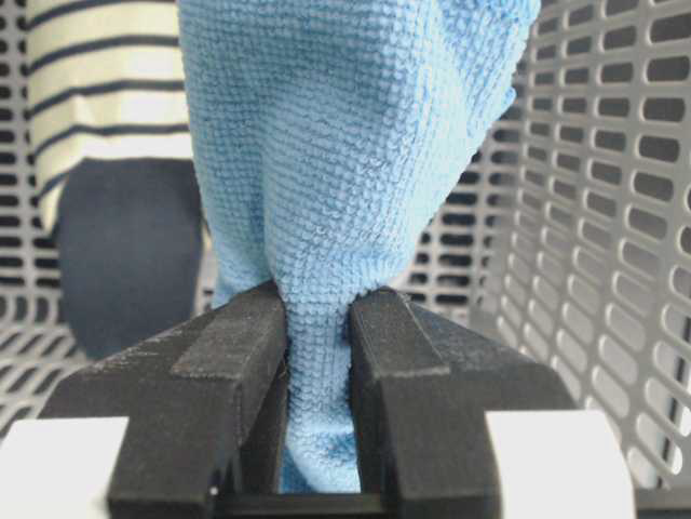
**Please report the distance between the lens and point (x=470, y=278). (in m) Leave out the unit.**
0.40

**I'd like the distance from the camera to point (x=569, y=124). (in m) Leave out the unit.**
0.31

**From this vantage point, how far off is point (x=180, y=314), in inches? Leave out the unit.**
14

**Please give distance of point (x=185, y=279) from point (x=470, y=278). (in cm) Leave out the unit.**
16

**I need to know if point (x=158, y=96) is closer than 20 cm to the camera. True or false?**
false

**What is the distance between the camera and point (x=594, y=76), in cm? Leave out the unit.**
29

